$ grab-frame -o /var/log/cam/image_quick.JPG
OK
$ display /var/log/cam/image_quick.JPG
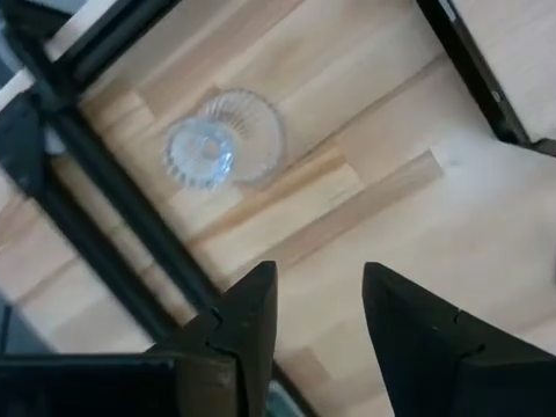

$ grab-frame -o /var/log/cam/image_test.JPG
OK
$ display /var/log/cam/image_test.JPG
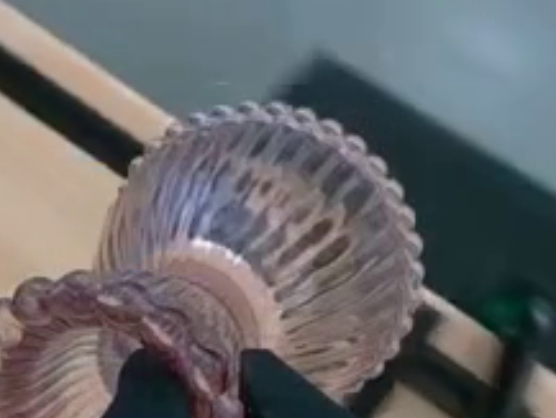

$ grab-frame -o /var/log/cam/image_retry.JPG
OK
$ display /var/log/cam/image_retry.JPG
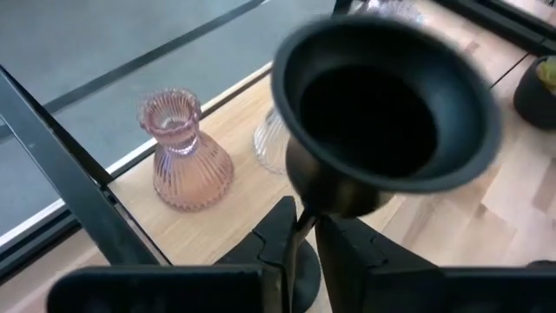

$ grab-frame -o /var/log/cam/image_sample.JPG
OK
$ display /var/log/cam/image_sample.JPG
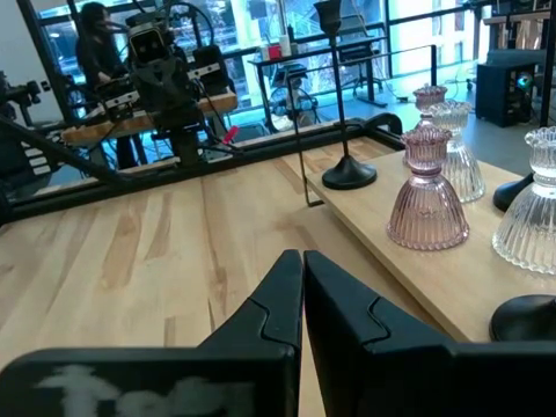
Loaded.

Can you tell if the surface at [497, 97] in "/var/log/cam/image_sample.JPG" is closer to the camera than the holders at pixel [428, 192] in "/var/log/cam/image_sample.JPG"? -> nope
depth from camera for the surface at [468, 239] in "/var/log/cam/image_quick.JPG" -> 0.30 meters
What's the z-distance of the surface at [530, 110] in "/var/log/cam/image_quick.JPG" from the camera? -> 0.23 meters
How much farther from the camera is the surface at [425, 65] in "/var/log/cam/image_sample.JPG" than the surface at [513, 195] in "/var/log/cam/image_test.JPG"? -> 4.08 meters
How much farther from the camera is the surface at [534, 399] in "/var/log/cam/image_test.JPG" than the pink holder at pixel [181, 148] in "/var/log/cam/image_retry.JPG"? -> 0.18 meters
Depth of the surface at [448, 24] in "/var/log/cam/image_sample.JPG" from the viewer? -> 4.73 meters
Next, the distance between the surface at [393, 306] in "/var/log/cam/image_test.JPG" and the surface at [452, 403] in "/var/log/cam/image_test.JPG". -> 0.25 meters
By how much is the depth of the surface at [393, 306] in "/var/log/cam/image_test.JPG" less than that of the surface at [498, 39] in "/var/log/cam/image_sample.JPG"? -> 3.54 meters
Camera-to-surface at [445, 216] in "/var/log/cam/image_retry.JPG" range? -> 0.32 meters
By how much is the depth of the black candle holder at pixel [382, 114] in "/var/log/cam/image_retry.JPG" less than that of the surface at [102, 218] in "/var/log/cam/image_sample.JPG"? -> 0.55 meters
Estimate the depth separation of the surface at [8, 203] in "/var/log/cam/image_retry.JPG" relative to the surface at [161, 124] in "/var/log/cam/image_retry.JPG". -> 0.97 meters
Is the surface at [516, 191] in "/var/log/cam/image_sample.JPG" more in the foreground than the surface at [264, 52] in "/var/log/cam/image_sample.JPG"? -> yep
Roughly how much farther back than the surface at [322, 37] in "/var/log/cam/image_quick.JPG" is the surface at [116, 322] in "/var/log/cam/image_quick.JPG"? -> 0.08 meters
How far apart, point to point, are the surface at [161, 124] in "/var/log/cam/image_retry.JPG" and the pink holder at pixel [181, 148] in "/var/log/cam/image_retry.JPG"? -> 0.02 meters
